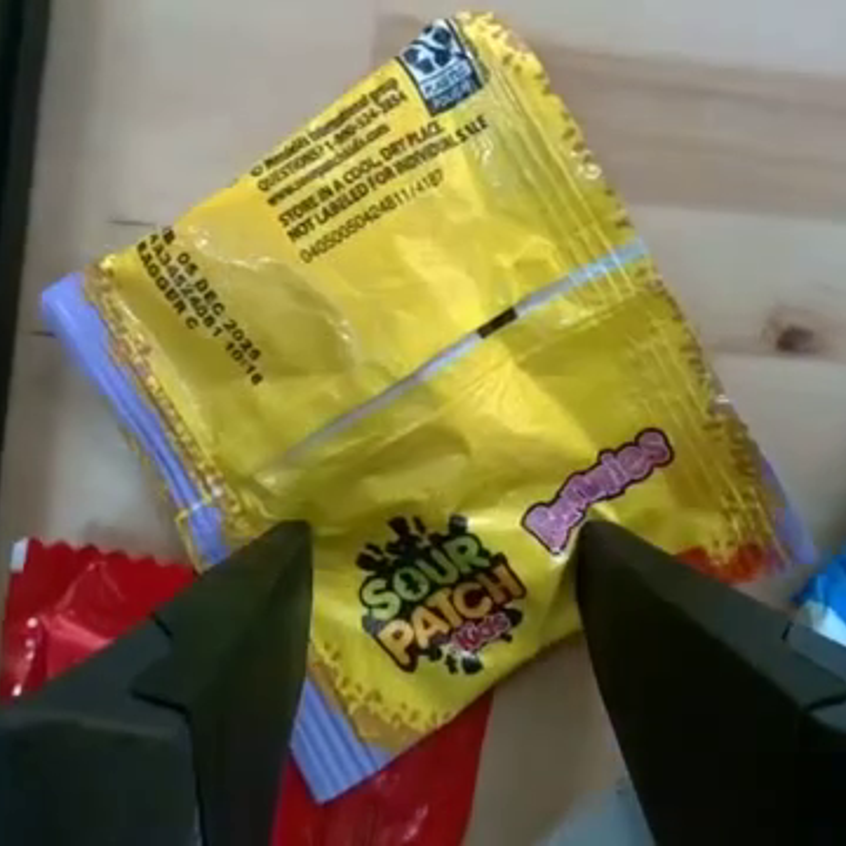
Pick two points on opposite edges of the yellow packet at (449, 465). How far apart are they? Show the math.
Physical span ~ 7.4 cm
Opposite edges: (273, 152), (549, 644)
Span in the image = sqrt((549 - 273)**2 + (644 - 152)**2) = 564 px
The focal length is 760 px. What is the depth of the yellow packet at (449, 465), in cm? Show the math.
Depth = focal length * physical span / span in the image = 760 * 7.4 / 564 = 10.0 cm
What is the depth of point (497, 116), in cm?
9.8
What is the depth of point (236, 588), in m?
0.08
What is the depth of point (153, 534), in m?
0.11
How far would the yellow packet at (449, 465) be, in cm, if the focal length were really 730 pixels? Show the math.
Depth = focal length * physical span / span in the image = 730 * 7.4 / 564 = 9.6 cm
